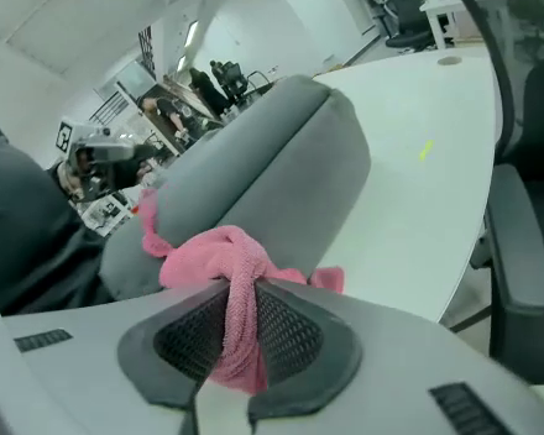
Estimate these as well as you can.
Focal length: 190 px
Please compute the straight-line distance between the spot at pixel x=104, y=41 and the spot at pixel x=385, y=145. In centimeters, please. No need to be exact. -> 384 centimeters
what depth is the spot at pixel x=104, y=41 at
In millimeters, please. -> 1362 millimeters
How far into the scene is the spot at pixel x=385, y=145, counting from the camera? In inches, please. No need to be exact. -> 10 inches
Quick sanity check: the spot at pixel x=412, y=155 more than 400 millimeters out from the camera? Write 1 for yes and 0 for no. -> 0
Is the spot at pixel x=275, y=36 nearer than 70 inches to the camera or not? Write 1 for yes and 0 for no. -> 0
